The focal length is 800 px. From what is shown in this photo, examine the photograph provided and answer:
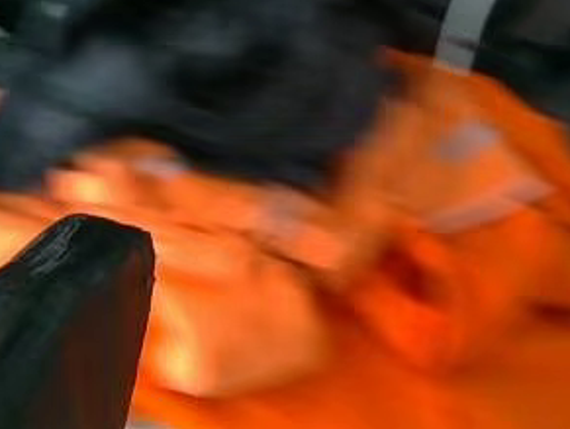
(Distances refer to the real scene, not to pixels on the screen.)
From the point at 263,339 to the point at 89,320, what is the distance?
0.652 ft

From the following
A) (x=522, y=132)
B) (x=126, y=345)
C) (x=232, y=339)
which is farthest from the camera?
(x=522, y=132)

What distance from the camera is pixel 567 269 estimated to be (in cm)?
35.5

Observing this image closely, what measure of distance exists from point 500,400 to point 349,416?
0.07 metres

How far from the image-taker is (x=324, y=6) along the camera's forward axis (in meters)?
0.33

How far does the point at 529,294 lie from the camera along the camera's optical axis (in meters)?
0.33

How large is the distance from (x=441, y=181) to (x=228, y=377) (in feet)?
0.39

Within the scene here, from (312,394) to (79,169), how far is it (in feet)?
0.39

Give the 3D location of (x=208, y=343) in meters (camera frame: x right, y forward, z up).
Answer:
(-0.025, 0.268, -0.042)

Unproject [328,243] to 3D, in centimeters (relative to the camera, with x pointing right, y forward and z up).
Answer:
(1.6, 28.8, -1.0)

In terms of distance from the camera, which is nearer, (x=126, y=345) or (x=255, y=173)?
(x=126, y=345)

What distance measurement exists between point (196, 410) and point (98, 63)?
132 mm

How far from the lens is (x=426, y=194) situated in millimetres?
319

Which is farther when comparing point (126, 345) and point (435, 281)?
point (435, 281)

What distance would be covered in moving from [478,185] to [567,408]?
101mm

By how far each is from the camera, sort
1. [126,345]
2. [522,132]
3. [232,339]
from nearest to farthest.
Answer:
[126,345]
[232,339]
[522,132]

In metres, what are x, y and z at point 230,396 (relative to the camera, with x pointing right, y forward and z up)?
(-0.018, 0.280, -0.062)

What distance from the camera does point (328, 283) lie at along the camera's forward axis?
0.29m

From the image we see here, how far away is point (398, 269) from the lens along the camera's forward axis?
309 mm

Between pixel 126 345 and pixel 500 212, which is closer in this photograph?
pixel 126 345

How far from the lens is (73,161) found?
30.7 centimetres

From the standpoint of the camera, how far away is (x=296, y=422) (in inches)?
11.34

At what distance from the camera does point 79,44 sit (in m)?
0.31
